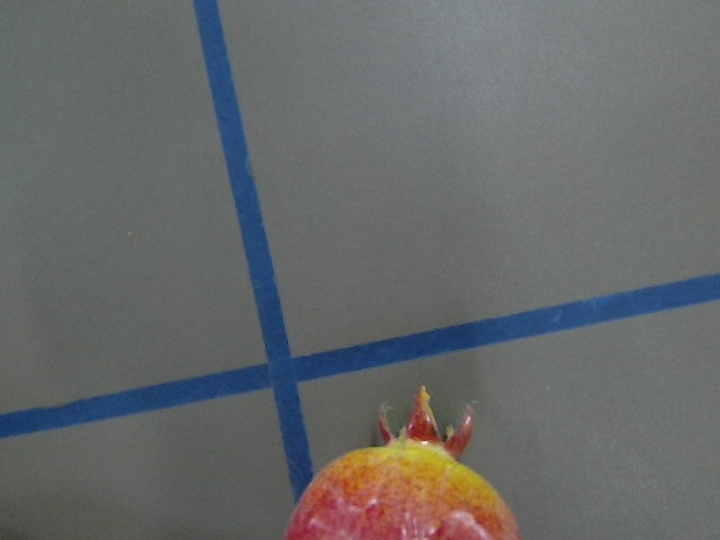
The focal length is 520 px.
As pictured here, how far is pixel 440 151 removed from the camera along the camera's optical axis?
0.206 m

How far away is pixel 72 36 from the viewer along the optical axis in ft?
0.718

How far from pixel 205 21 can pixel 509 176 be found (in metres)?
0.140

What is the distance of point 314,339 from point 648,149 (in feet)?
0.492

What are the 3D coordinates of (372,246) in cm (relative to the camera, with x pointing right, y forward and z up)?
(0.5, 20.7, 0.8)

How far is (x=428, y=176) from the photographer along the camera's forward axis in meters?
0.206

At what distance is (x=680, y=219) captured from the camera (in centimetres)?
19.9

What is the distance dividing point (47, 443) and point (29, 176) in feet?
0.366

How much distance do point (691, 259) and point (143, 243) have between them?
0.216m

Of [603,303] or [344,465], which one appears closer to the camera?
[344,465]

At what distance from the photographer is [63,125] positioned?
217 millimetres

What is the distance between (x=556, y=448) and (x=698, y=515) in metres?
0.058

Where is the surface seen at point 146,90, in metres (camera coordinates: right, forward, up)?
(-0.089, 0.216, 0.074)

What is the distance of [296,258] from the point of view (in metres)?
0.209

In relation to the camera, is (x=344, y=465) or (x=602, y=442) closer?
(x=344, y=465)

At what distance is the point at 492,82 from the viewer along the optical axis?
8.12 inches

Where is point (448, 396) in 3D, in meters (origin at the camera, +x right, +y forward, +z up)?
(0.034, 0.202, -0.050)

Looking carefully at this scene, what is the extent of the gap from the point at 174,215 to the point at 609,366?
0.182 m

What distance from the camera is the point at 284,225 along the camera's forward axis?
0.209m

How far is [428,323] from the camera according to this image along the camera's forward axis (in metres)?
0.204

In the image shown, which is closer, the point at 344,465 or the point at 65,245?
the point at 344,465
